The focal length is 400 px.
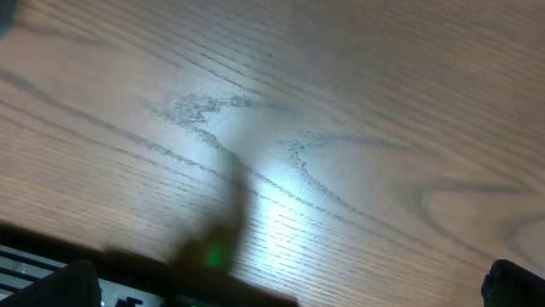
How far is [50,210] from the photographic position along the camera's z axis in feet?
1.241

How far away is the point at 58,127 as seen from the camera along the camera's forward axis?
1.124 feet

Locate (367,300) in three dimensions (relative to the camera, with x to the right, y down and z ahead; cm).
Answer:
(9.6, 14.7, 40.0)

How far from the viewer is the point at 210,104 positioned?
1.070 ft

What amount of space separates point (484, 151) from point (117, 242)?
343 millimetres

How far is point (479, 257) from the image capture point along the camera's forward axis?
37.1 centimetres

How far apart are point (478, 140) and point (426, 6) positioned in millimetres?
120

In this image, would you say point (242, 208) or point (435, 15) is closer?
point (435, 15)

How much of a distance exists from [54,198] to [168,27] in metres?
0.195

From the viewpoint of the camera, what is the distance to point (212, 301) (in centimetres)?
40.4

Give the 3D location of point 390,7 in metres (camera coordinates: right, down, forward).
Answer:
(0.087, -0.107, 0.286)

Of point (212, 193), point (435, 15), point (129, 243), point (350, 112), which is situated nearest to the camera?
point (435, 15)

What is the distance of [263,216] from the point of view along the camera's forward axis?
36.7 centimetres

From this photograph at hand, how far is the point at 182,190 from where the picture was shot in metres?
0.361

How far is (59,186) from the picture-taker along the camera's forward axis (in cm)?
36.7

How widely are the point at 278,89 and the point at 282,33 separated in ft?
0.142

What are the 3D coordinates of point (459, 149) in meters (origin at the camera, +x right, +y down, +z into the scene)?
(0.157, -0.004, 0.328)

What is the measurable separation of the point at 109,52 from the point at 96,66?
0.057 feet

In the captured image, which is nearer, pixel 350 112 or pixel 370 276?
pixel 350 112

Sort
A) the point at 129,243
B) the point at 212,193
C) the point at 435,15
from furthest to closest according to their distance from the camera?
the point at 129,243 → the point at 212,193 → the point at 435,15

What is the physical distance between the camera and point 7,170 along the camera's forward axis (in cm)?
36.4

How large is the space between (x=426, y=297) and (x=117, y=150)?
32.7cm
